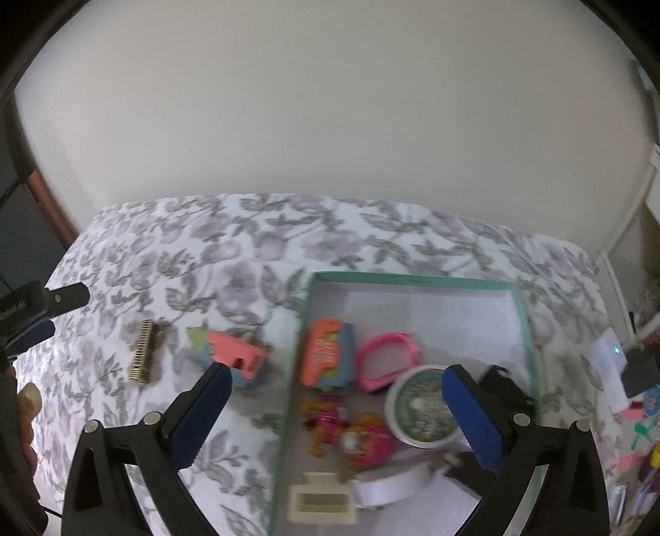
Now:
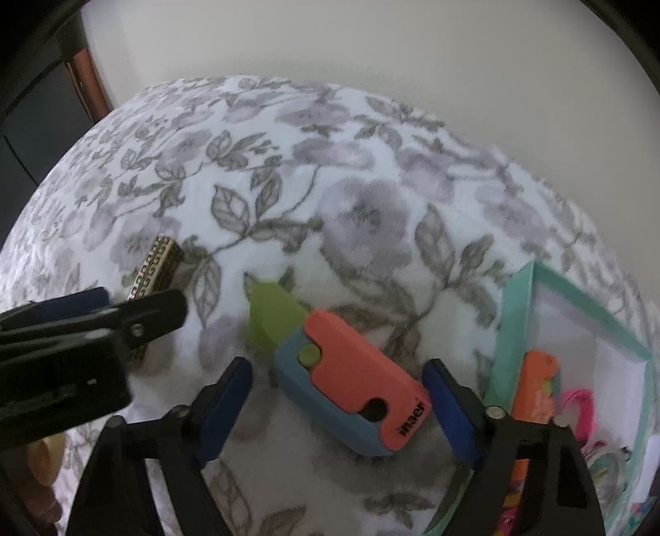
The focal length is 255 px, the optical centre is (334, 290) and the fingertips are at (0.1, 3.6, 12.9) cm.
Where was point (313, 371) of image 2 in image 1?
[213, 355]
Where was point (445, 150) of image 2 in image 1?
[286, 221]
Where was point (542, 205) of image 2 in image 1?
[361, 224]
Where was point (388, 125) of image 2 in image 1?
[252, 218]
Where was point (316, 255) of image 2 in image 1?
[215, 310]
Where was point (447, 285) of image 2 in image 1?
[277, 304]
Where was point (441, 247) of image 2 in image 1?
[274, 286]
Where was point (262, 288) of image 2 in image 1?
[192, 330]
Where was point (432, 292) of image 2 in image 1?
[268, 310]
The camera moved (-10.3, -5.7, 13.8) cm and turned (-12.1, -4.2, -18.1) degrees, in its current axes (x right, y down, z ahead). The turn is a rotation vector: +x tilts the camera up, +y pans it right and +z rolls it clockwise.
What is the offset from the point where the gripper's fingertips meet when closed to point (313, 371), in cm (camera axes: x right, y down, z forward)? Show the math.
Same point in image 1: (213, 355)
Lens distortion: large, but it has little effect on this depth
With the camera's turn undone = (213, 355) rotated by (12.1, 4.2, 18.1) degrees = (231, 264)
Disparity in y = 264 - 371 = -107 px
Pixels from centre = 264 - 290 = -26 px
Depth = (focal length × move down - pixels from centre × move ahead) / disparity = (255 × (-5.7) - (-26) × 13.8) / (-107) = (-1453.5 - (-358.8)) / (-107) = -1094.7 / (-107) = 10.2 cm
Right of the camera ≈ -0.9 cm
Down from the camera ≈ 3.4 cm
From the fingertips = (right, down, depth) - fingertips = (-0.9, 3.4, 10.2) - (0.1, 3.6, 12.9) = (-1.0, -0.2, -2.7) cm
Is that point where the fingertips would close? maybe
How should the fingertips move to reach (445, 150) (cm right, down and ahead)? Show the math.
Same point in image 1: (286, 221)
Lens distortion: too large to triangulate
Depth by eye ≈ 19.4 cm
Right of the camera ≈ 10.3 cm
Down from the camera ≈ -13.0 cm
From the fingertips = (right, down, depth) - fingertips = (10.3, -13.0, 19.4) - (0.1, 3.6, 12.9) = (10.2, -16.6, 6.5) cm
Is that point where the fingertips would close? no
